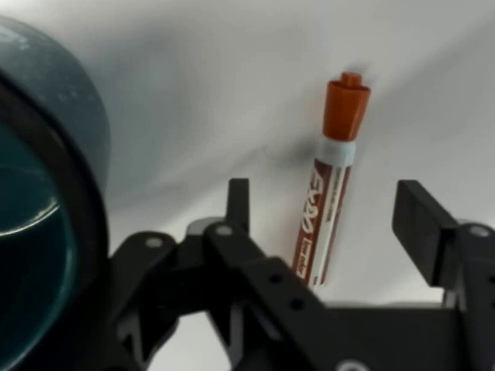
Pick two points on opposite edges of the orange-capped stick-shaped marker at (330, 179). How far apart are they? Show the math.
Actual size ≈ 1.8 cm
Edges: (311, 175), (347, 183)
Size in the image = √((347 - 311)² + (183 - 175)²) = 37 px
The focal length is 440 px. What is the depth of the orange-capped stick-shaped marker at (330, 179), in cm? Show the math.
Distance = focal length × actual size / size in the image = 440 × 1.8 / 37 = 21.4 cm
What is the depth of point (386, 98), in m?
0.22
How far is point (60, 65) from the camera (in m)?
0.16
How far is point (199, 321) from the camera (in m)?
0.23
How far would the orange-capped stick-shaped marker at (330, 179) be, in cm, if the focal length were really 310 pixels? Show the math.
Distance = focal length × actual size / size in the image = 310 × 1.8 / 37 = 15.1 cm
